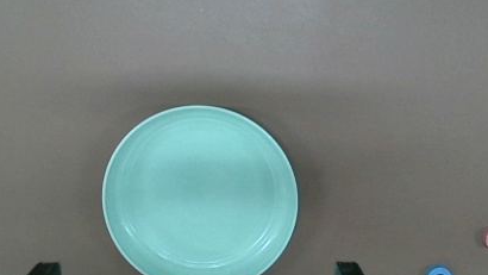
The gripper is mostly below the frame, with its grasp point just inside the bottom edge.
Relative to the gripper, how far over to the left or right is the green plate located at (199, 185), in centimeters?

Left 2.1cm.

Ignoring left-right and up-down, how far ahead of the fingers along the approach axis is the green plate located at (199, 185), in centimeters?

31.8cm.

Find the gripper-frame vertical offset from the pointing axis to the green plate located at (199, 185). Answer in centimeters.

Down 5.7cm.

